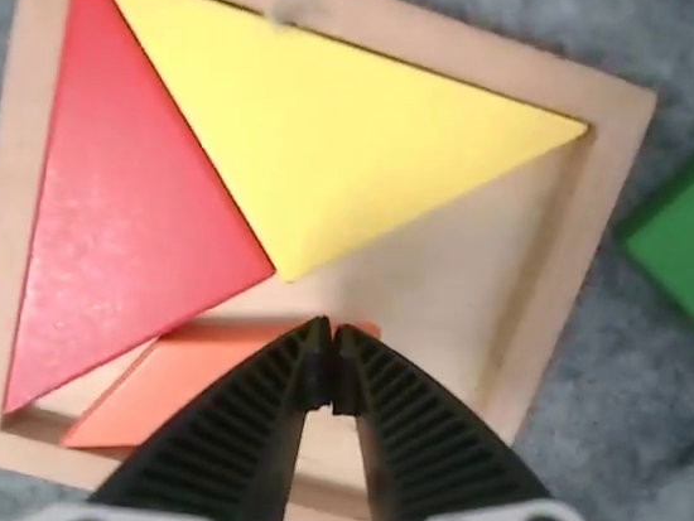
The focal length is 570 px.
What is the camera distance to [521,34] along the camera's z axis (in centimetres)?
11.4

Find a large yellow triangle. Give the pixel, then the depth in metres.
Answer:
(324, 135), 0.112 metres

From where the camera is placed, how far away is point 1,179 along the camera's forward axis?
0.384 ft

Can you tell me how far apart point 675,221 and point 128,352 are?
0.404 ft

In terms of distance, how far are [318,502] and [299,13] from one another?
111mm

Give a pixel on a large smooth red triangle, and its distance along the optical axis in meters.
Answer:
(111, 211), 0.118 meters

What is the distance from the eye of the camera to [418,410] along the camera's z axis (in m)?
0.10

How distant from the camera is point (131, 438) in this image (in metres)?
0.14

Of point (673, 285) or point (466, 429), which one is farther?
point (673, 285)

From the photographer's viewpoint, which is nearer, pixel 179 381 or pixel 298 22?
pixel 298 22

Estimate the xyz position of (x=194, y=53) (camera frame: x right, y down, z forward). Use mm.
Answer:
(-29, -39, 108)

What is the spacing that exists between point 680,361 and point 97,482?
0.461 feet

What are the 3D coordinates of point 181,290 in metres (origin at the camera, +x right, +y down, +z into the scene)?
(-0.035, 0.006, 0.122)

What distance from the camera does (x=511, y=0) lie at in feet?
0.37

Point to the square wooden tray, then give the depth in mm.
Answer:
(605,186), 116 mm

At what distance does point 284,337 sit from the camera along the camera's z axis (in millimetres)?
114

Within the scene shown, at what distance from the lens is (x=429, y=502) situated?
0.268 ft

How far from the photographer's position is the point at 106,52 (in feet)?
0.36

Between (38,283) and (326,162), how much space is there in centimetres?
6.6
